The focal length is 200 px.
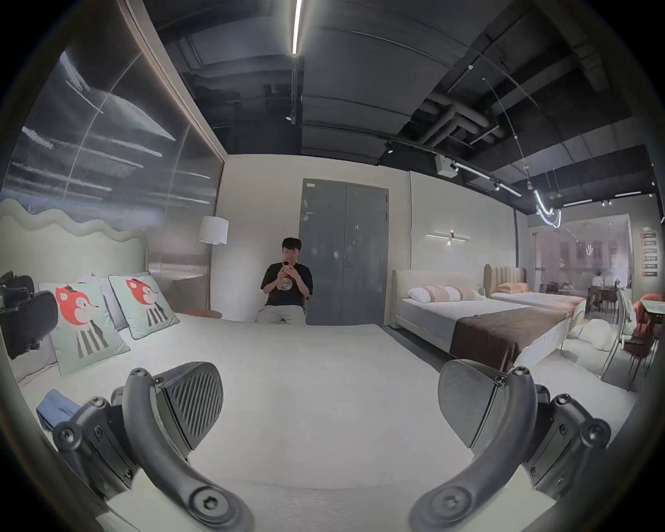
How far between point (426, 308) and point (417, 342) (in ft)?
1.77

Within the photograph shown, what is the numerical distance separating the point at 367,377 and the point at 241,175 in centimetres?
330.5

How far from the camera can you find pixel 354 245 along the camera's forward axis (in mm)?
3084

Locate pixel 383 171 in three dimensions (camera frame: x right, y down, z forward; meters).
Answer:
(0.912, -1.697, 3.161)

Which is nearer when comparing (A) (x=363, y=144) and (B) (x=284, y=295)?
(B) (x=284, y=295)

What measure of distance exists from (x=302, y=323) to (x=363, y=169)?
9.012 feet

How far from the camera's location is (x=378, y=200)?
123.64 inches

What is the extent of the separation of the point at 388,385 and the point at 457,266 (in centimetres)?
353.4

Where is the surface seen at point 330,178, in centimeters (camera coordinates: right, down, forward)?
(-3.1, -145.1, 301.6)

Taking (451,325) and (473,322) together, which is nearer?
(473,322)

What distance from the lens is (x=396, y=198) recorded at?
3.19m

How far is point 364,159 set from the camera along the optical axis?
3.01m

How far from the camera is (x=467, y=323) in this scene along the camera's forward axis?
1499 mm

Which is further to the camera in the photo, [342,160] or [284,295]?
[342,160]

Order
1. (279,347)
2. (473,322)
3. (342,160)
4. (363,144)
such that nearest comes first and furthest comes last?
(279,347)
(473,322)
(363,144)
(342,160)

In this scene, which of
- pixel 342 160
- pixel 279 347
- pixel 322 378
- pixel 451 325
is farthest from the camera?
pixel 342 160

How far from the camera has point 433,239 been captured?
3.28m

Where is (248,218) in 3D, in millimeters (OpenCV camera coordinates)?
(-1289, -761, 2811)

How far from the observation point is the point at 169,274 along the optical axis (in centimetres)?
164.6

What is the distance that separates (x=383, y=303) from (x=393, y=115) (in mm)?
2771

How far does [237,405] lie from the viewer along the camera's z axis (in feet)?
1.49

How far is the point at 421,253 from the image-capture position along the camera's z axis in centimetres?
324.8

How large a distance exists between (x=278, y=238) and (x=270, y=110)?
2.48 meters
